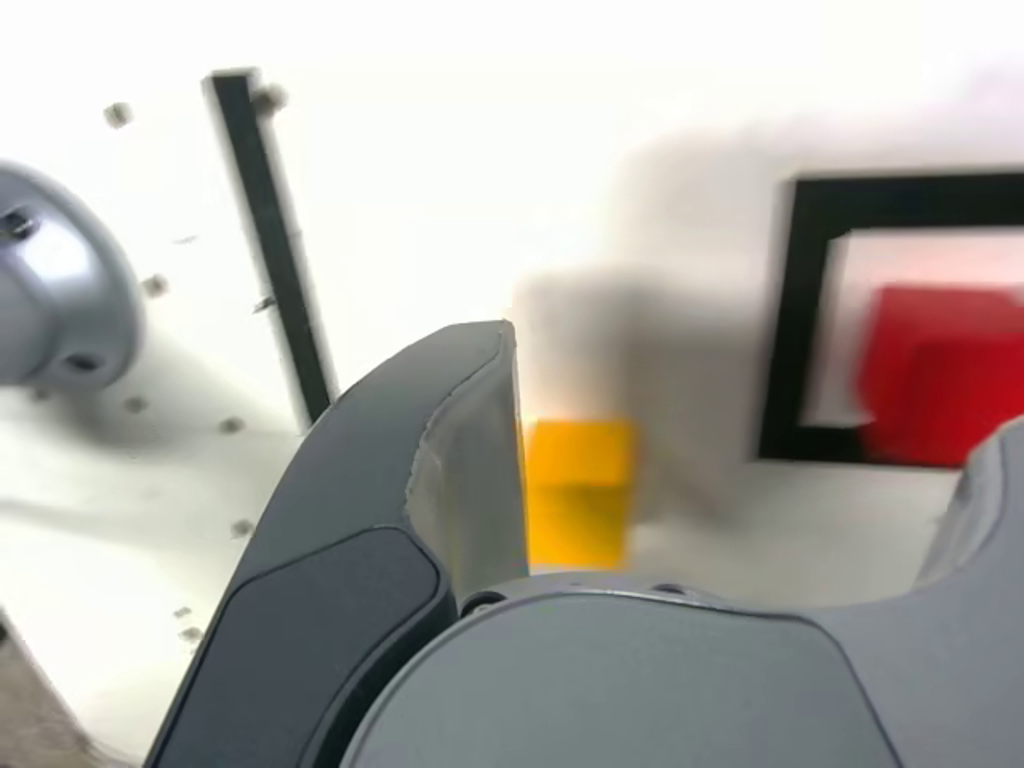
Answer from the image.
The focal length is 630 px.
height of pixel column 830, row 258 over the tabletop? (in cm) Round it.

It's 0 cm up.

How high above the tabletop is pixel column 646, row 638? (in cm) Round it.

It's 17 cm up.

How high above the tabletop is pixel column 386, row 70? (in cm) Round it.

It's 0 cm up.

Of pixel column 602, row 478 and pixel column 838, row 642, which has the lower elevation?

Pixel column 602, row 478 is lower.

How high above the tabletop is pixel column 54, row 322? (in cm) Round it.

Its height is 2 cm.

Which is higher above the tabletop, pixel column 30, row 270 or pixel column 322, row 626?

It's pixel column 322, row 626.

